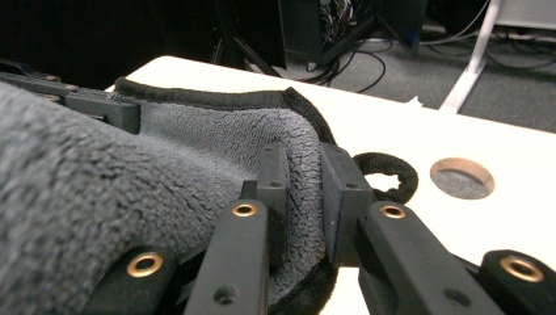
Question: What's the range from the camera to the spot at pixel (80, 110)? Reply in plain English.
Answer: The spot at pixel (80, 110) has a depth from the camera of 17.1 cm.

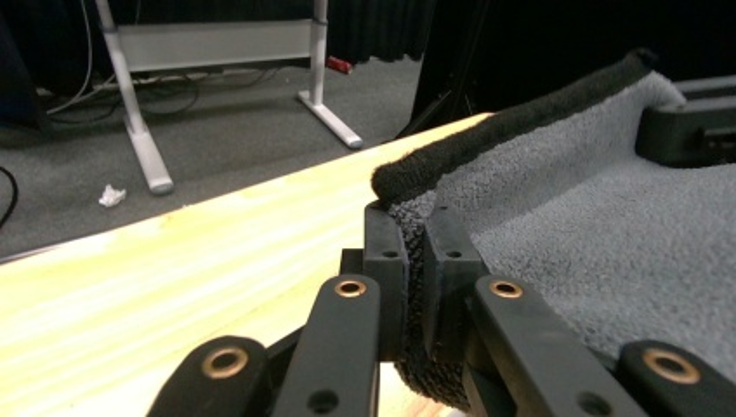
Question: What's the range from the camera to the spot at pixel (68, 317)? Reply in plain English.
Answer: The spot at pixel (68, 317) has a depth from the camera of 24.4 cm.

